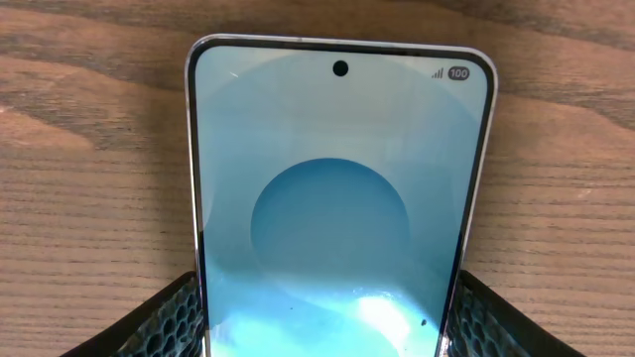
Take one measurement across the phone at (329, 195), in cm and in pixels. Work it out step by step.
Physical size ≈ 6.9 cm
Edge pixels: (192, 195), (474, 195)
Apparent size = 474 - 192 = 282 px
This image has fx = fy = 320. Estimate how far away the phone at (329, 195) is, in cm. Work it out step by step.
Depth = focal length × physical size / apparent size = 320 × 6.9 / 282 = 7.8 cm
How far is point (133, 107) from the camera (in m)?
0.081
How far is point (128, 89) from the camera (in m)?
0.080
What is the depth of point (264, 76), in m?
0.071
